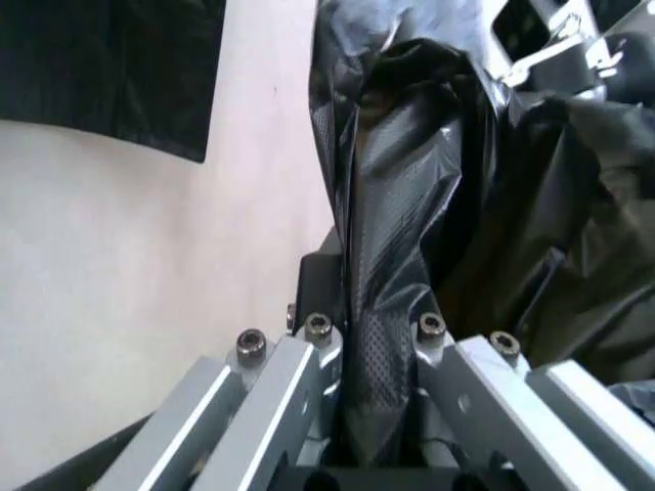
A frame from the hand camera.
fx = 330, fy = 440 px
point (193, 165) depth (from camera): 42.1 cm
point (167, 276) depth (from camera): 45.3 cm
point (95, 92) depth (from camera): 30.6 cm
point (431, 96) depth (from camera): 12.1 cm
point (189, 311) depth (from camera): 50.3 cm
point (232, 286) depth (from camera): 54.4 cm
